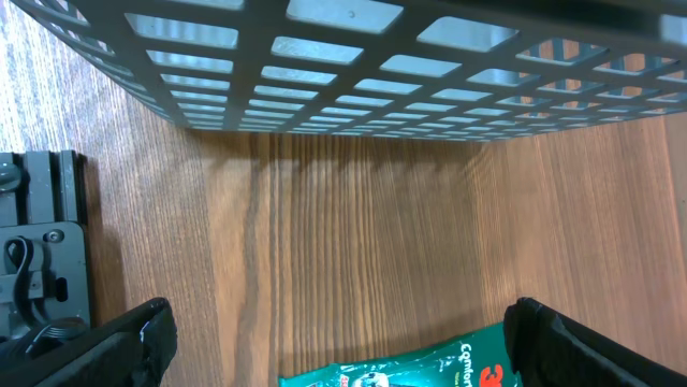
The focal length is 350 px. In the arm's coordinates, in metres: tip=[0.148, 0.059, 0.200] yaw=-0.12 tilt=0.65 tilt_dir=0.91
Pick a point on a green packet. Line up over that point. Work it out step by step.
Green packet: at (466, 361)
Going straight down, the gripper lands at: (250, 253)
Gap right in the picture ≈ 0.211 m
Gap up in the picture ≈ -0.111 m
Picture right, in the arm's axes = (cos(yaw), sin(yaw)) = (cos(-0.12), sin(-0.12)) = (0.993, -0.120)
Picture up, in the arm's axes = (-sin(yaw), cos(yaw)) = (0.120, 0.993)
Move = gap right × picture right + gap up × picture up = 0.211 × (0.993, -0.120) + (-0.111) × (0.120, 0.993) = (0.196, -0.136) m
Target = tip + move = (0.148, 0.059) + (0.196, -0.136) = (0.344, -0.077) m
Distance to move = √(0.196² + (-0.136)²) = 0.239 m
Lined up already (within 0.02 m)? 0.239 ≥ 0.02, so no
